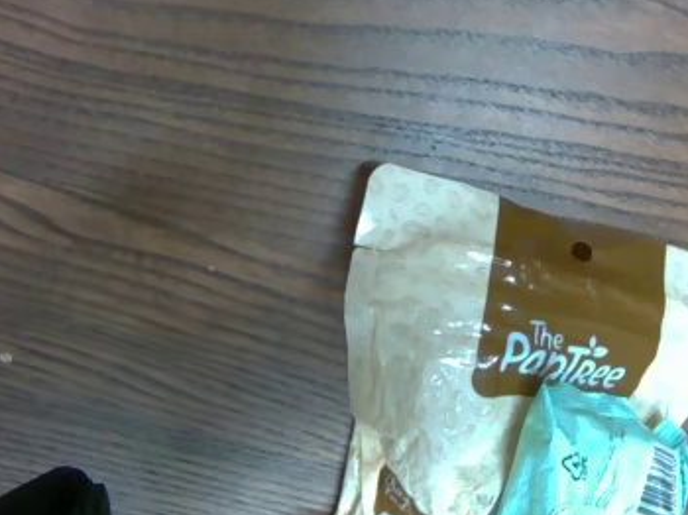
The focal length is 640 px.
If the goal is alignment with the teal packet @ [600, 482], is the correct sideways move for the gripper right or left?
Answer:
right
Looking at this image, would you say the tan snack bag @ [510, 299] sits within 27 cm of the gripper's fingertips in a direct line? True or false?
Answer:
true
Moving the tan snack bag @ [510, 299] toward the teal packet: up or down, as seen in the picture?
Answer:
down
